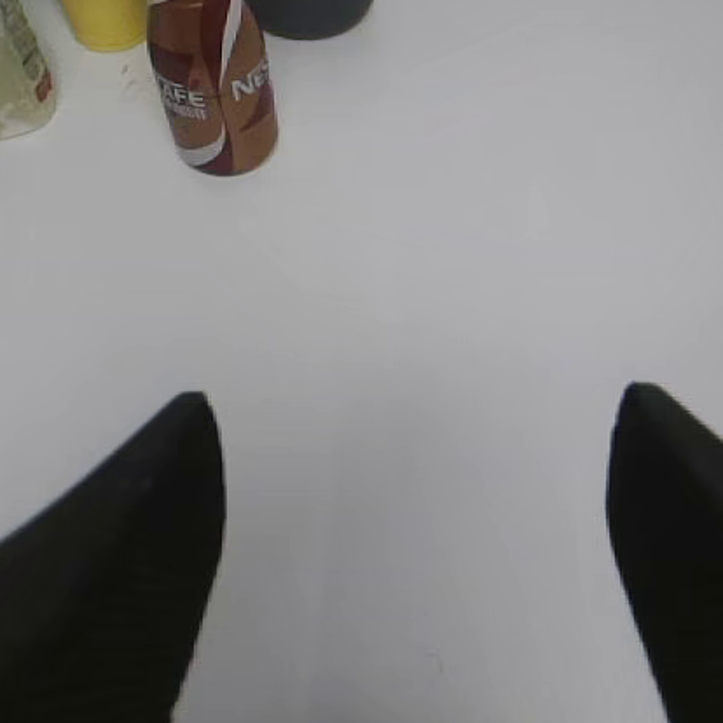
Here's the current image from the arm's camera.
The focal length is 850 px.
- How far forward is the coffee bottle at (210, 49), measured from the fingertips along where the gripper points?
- The forward distance from the fingertips along the tool axis to the coffee bottle at (210, 49) is 30.9cm.
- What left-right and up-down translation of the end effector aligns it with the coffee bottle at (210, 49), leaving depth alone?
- Lining the jaws up with the coffee bottle at (210, 49) requires a translation of 9.2cm to the left and 0.4cm up.
